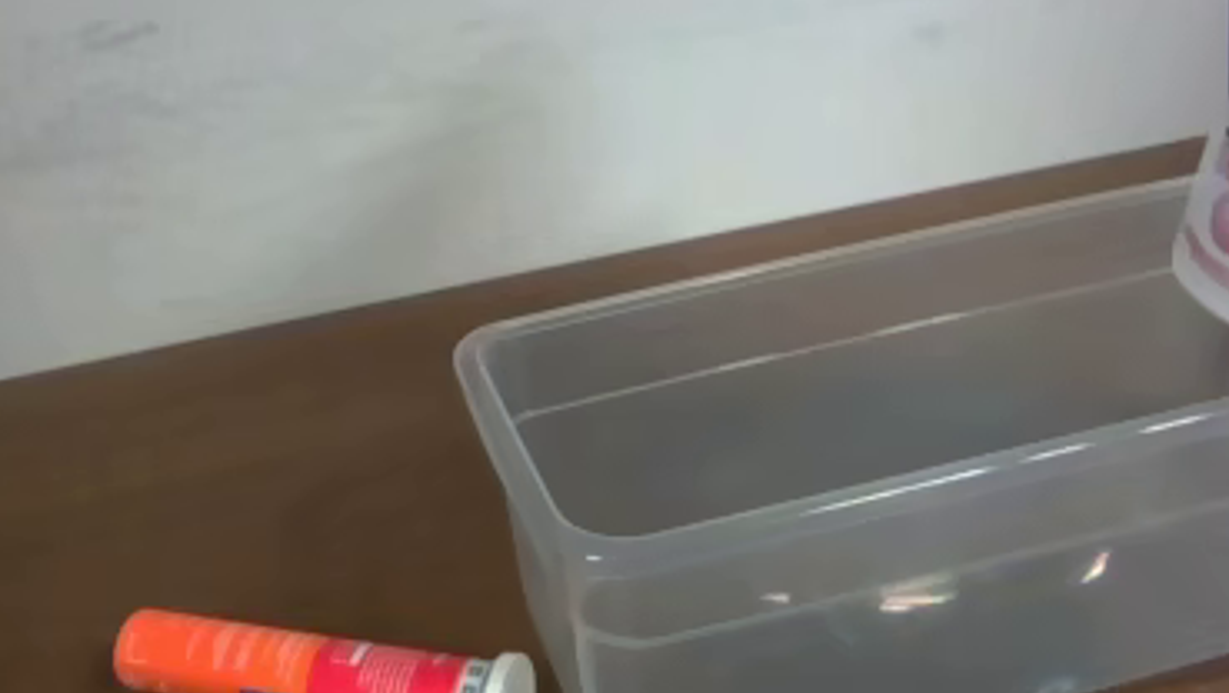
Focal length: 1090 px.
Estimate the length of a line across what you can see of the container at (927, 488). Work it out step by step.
Physical size: about 16.2 cm
Edges: (983, 221), (1086, 689)
Size in pixels = sqrt((1086 - 983)^2 + (689 - 221)^2) = 479 px
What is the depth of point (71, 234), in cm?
59.5
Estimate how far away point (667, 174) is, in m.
0.650
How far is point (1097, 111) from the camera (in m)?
0.688
